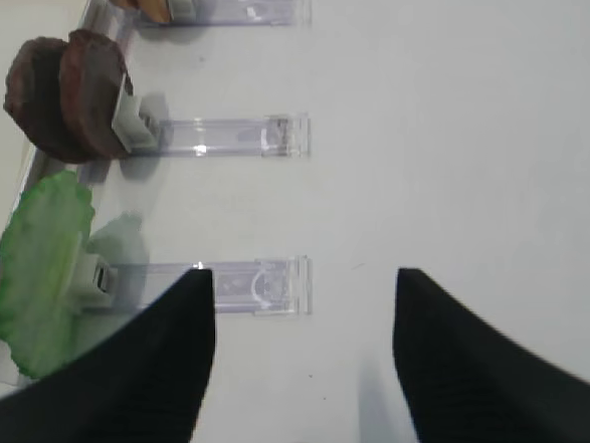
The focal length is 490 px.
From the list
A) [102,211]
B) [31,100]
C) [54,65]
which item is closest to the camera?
[31,100]

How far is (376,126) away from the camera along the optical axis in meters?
0.388

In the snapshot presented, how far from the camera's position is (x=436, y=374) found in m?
0.092

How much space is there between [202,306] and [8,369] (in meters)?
0.267

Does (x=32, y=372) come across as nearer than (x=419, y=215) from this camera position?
Yes

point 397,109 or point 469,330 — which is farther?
point 397,109

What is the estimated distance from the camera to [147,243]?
349 millimetres

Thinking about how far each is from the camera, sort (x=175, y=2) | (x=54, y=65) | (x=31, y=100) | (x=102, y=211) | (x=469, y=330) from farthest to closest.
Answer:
(x=175, y=2) → (x=102, y=211) → (x=54, y=65) → (x=31, y=100) → (x=469, y=330)

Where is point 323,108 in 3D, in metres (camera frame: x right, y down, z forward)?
(0.023, -0.093, 0.400)

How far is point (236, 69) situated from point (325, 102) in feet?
0.283

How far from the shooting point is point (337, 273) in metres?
0.332

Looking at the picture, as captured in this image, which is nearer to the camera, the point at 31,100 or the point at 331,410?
the point at 331,410

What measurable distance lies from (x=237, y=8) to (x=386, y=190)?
0.239 metres

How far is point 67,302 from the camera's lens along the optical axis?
0.972 feet

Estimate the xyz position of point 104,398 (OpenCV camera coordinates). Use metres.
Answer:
(-0.025, 0.023, 0.067)

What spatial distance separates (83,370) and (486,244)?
0.308 m

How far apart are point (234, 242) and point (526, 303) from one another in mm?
197

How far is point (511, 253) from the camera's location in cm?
33.3

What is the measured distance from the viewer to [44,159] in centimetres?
37.2

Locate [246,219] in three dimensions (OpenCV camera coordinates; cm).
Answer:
(-3.5, -0.2, 35.4)

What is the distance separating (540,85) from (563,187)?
9.8 cm

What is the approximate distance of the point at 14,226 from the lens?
0.794ft

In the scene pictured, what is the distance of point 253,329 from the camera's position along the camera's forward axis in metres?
0.317
